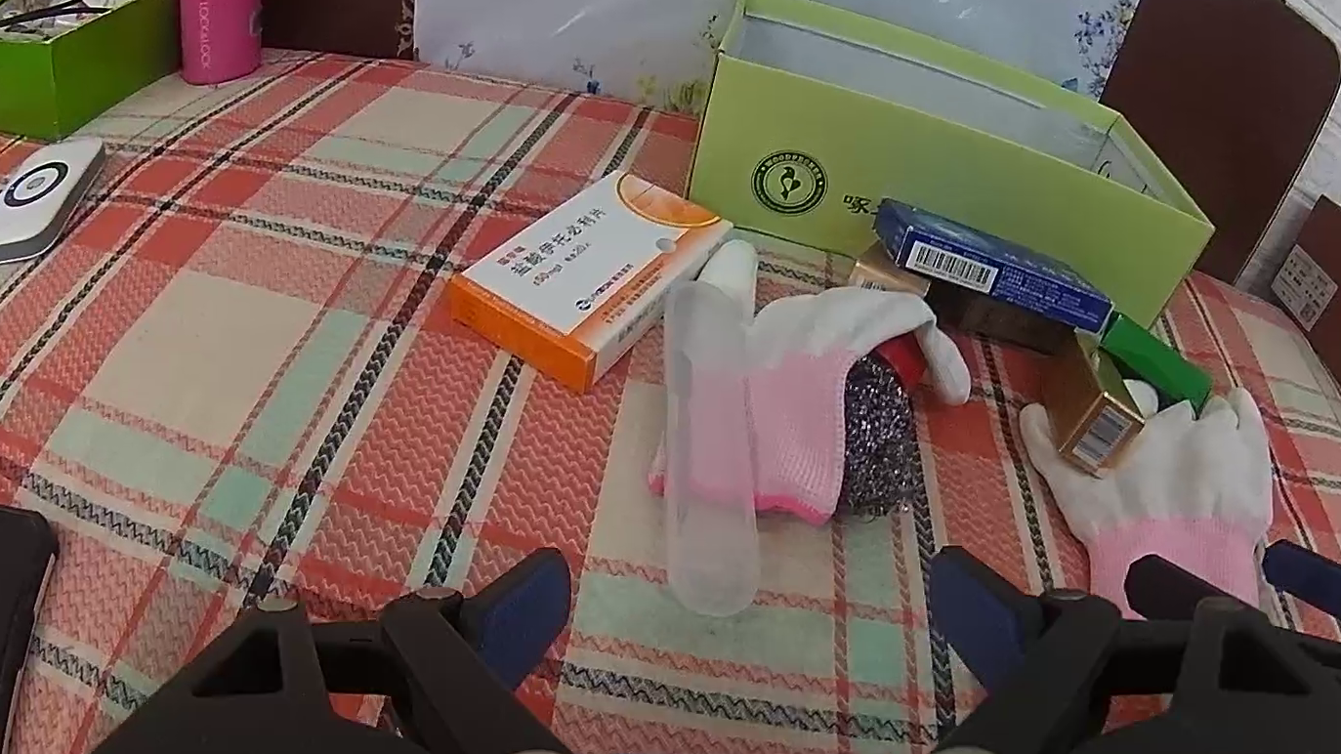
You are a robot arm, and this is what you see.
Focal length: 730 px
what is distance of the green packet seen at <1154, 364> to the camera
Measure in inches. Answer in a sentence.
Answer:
From the viewpoint of this photo, the green packet seen at <1154, 364> is 12.1 in away.
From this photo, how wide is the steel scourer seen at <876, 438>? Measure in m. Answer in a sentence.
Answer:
Width-wise, the steel scourer seen at <876, 438> comes in at 0.023 m.
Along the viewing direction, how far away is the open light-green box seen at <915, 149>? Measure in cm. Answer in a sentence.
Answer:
Relative to the camera, the open light-green box seen at <915, 149> sits at a depth of 32.0 cm.
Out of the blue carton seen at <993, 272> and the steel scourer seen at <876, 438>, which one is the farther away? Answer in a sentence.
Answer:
Out of the blue carton seen at <993, 272> and the steel scourer seen at <876, 438>, the one further from the camera is the blue carton.
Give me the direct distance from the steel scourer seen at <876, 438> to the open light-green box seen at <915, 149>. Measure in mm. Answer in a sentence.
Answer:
The straight-line distance between the steel scourer seen at <876, 438> and the open light-green box seen at <915, 149> is 164 mm.
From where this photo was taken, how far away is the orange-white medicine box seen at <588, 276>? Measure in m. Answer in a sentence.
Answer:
The range from the camera to the orange-white medicine box seen at <588, 276> is 0.273 m.
